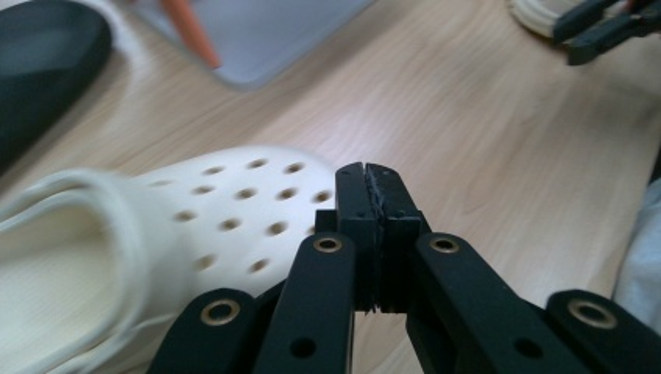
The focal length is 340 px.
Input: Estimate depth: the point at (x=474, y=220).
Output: 10.8 inches.
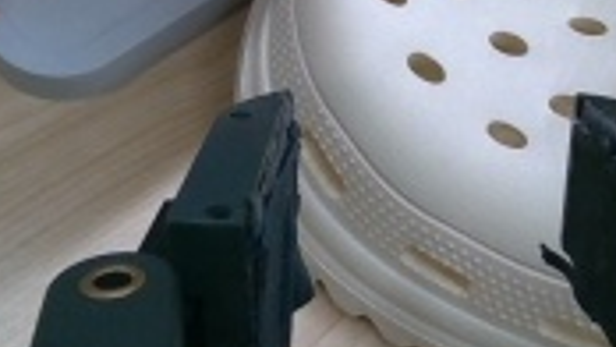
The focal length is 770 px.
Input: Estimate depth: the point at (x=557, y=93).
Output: 6.9 inches.
